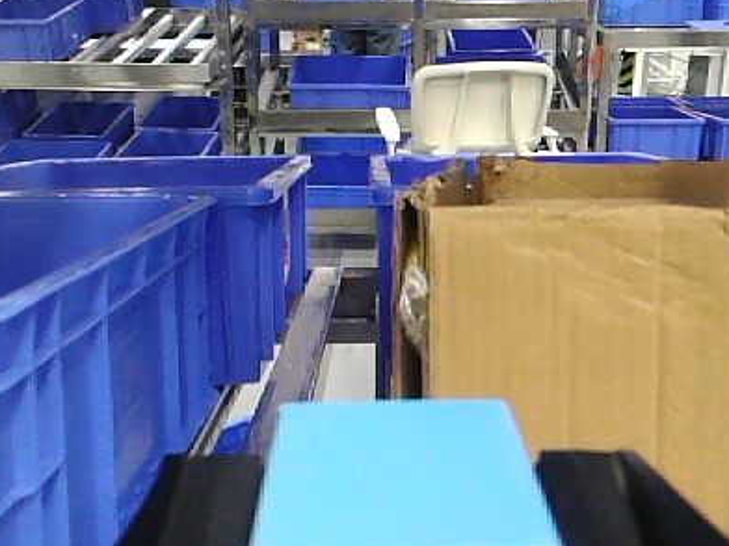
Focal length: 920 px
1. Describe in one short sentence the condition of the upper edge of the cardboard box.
The upper edge of the cardboard box is torn and ragged.
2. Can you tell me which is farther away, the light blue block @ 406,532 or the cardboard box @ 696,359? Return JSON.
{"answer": "cardboard box"}
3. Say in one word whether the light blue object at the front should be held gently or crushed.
Gently
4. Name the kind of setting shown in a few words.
A warehouse or industrial storage area
